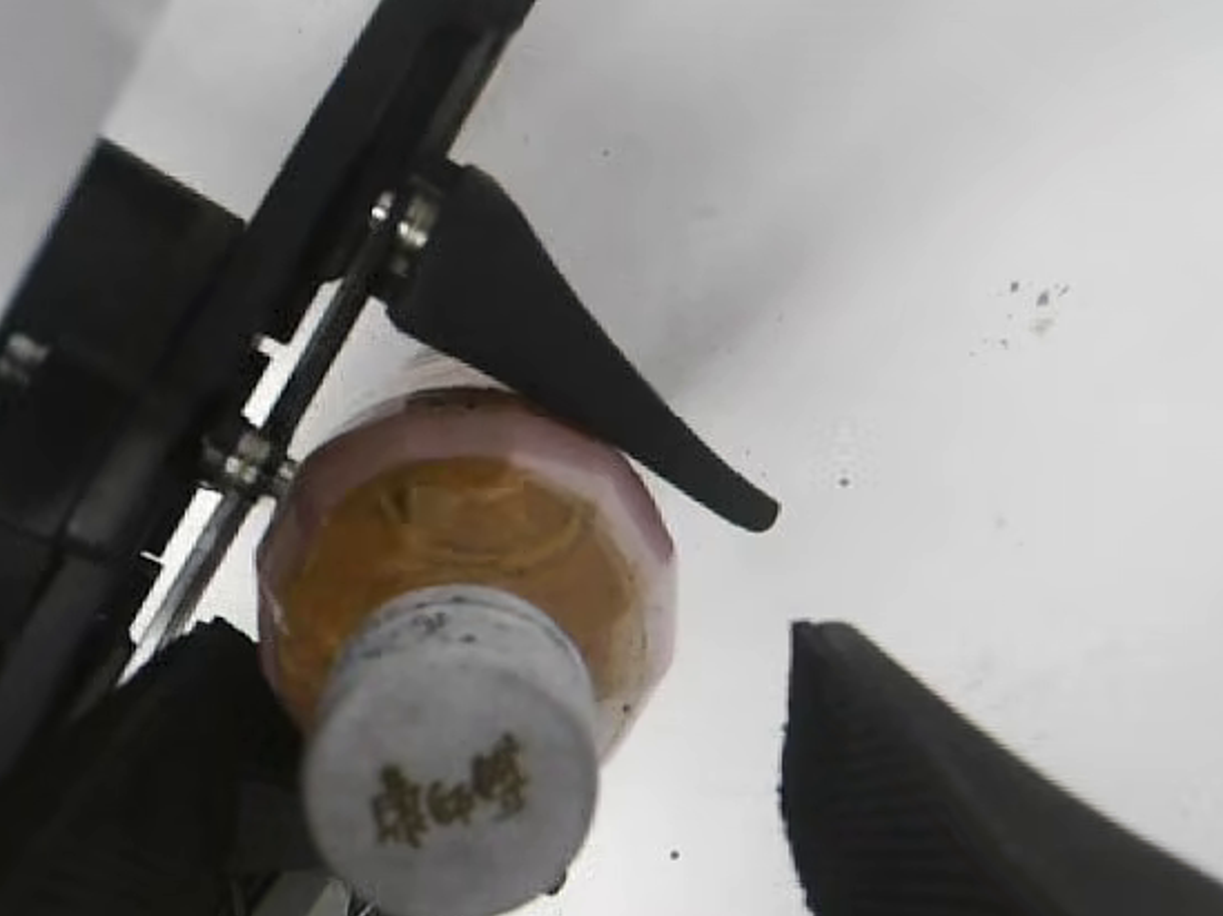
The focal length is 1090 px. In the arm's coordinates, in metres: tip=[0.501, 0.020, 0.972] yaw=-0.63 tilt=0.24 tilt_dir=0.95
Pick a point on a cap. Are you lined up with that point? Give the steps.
Cap: pixel (453, 756)
Going straight down, the gripper lands at: (518, 711)
Gap right in the picture: about -0.006 m
Gap up in the picture: about 0.004 m
Picture right, in the arm's axes = (cos(yaw), sin(yaw)) = (cos(-0.63), sin(-0.63)) = (0.808, -0.589)
Picture up, in the arm's axes = (-sin(yaw), cos(yaw)) = (0.589, 0.808)
Move = gap right * picture right + gap up * picture up = -0.006 * (0.808, -0.589) + 0.004 * (0.589, 0.808) = (-0.002, 0.007) m
New position = tip + move = (0.501, 0.020) + (-0.002, 0.007) = (0.499, 0.027) m
Distance to move = sqrt((-0.002)^2 + 0.007^2) = 0.007 m
Lined up (within 0.02 m)? 0.007 < 0.02, so yes
